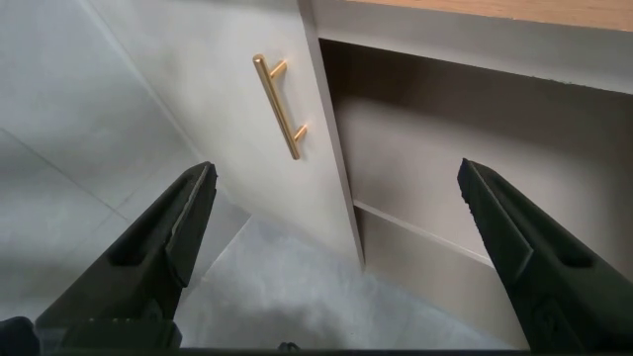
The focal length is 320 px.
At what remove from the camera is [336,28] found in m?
0.300

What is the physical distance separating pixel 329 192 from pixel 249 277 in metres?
0.521

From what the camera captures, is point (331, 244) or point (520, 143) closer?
point (520, 143)

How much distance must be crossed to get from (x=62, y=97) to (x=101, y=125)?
77 mm

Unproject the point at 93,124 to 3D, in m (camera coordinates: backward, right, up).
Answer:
(-0.587, -0.407, 0.097)

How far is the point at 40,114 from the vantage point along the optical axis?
0.519m

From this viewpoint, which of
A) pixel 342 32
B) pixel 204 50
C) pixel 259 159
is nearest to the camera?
pixel 342 32

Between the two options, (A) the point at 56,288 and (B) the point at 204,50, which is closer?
(B) the point at 204,50

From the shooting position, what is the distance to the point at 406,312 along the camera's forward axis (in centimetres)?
78.7

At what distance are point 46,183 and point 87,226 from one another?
0.123 meters

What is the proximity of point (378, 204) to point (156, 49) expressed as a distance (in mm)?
442

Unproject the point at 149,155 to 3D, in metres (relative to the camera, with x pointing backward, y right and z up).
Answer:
(-0.696, -0.359, 0.046)

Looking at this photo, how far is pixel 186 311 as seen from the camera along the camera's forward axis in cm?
96.2

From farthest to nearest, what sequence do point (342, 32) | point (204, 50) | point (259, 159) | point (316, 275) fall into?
point (316, 275)
point (259, 159)
point (204, 50)
point (342, 32)

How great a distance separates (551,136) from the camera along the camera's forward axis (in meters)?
0.513

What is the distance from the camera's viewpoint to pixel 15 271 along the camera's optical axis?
22.58 inches

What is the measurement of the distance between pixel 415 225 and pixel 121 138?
57.9 centimetres

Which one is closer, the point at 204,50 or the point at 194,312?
the point at 204,50

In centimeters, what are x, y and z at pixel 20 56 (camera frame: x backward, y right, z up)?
(-47.6, -43.9, 17.9)

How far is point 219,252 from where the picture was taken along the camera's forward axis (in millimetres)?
997

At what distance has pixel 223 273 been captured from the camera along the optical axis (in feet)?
3.215

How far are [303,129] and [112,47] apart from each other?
0.403m

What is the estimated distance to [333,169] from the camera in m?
0.484
